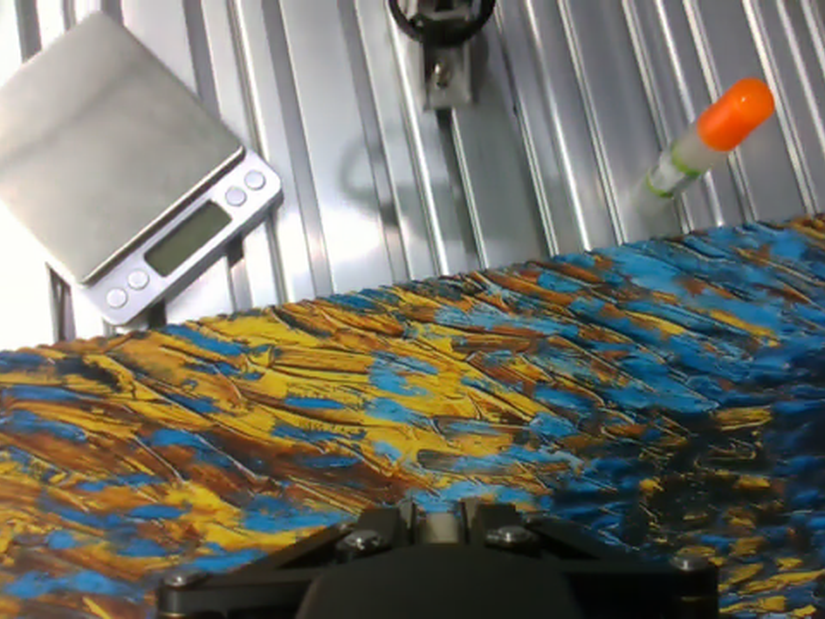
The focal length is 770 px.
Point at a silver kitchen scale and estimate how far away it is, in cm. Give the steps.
Position in the image: (128, 179)
Edge pixels: (16, 72), (208, 264)
Apparent span = √((208 - 16)² + (264 - 72)²) = 272 px
Physical span ≈ 12.4 cm
Depth = focal length · physical span / apparent span = 770 · 12.4 / 272 = 35.1 cm
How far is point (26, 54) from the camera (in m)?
0.382
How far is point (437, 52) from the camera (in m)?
0.407
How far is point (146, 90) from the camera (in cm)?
37.2
